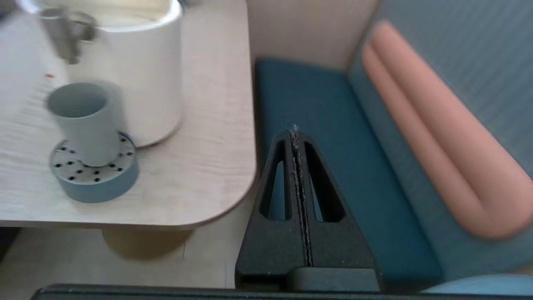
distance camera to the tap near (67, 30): 11.8 in
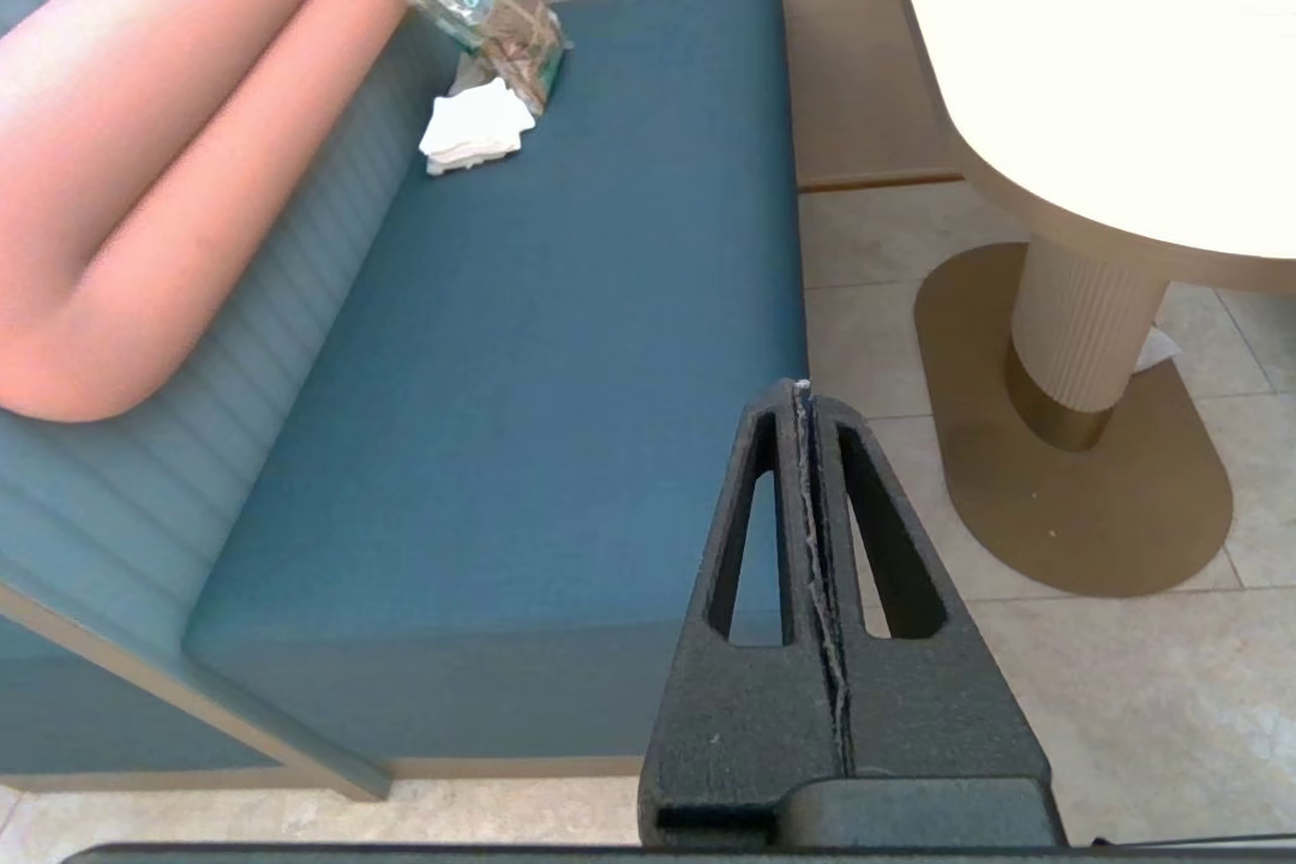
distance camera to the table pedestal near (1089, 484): 44.7 in
